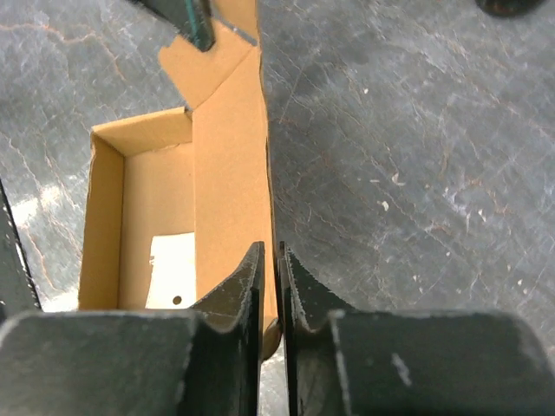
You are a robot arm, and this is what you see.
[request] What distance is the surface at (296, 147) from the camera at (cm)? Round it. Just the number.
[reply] 31
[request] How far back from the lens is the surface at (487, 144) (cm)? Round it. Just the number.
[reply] 28
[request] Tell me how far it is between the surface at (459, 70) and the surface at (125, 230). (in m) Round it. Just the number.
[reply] 0.34
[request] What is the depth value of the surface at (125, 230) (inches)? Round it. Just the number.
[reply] 13
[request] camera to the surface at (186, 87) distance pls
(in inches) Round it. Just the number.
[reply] 10
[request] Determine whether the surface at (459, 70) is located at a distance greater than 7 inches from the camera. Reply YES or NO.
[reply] YES
